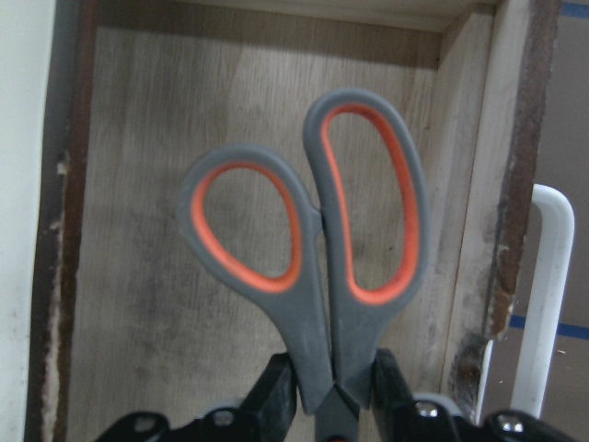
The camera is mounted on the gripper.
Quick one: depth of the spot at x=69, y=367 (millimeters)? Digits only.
147

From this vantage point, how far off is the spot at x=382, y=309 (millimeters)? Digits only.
143

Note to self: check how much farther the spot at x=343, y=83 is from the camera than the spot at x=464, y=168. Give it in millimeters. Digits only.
31

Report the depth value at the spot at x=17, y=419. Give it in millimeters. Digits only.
138

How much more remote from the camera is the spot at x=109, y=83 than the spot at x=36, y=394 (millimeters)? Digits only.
73

